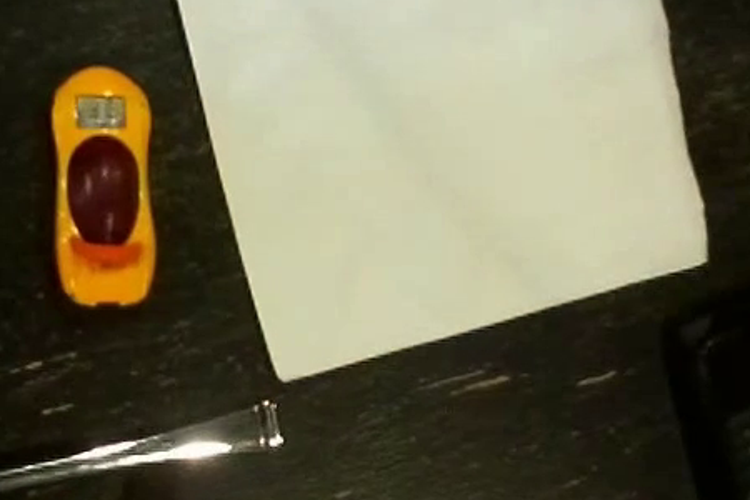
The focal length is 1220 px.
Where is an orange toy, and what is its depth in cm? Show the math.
Pixel: (100, 104)
Edge pixels: (101, 67), (105, 303)
Size in the image = sqrt((105 - 101)^2 + (303 - 67)^2) = 236 px
Actual size ≈ 7.3 cm
Distance = focal length * actual size / size in the image = 1220 * 7.3 / 236 = 37.7 cm
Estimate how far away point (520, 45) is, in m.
0.412
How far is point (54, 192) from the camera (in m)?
0.385
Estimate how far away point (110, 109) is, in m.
0.375
